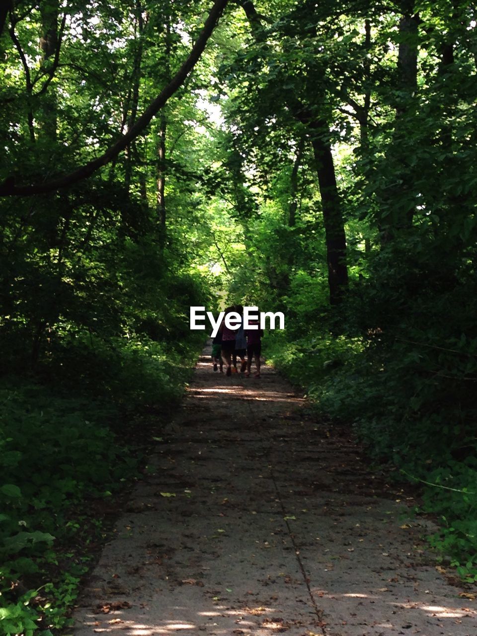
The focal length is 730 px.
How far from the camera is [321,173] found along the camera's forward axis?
18078 mm

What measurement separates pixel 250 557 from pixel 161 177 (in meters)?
14.6

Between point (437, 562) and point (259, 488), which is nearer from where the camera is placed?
point (437, 562)

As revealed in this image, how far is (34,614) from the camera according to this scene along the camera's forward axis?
4133 mm

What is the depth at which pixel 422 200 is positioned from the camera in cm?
714

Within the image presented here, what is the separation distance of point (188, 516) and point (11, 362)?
5816 mm

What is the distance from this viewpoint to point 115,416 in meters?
11.0

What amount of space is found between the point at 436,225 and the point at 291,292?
22.4 m

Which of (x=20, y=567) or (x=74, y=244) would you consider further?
(x=74, y=244)

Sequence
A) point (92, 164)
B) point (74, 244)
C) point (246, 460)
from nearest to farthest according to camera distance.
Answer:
1. point (92, 164)
2. point (246, 460)
3. point (74, 244)

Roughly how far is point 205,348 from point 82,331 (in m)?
28.5

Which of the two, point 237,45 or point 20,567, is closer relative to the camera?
point 20,567

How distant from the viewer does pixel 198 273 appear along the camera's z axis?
34.5 m

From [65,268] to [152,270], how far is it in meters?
2.38

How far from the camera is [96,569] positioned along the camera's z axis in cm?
510

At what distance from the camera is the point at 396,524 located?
638cm

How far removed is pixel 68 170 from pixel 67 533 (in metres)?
6.00

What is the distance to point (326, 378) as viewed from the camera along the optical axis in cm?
1606

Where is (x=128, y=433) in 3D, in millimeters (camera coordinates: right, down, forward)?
(-1563, 1641, 10469)

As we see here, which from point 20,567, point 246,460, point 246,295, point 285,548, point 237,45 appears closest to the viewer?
point 20,567

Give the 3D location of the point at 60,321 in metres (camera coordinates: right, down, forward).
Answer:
(-2.62, 0.05, 10.84)

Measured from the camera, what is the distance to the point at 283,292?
116 ft

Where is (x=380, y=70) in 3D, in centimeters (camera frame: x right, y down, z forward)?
(296, -513, 1524)
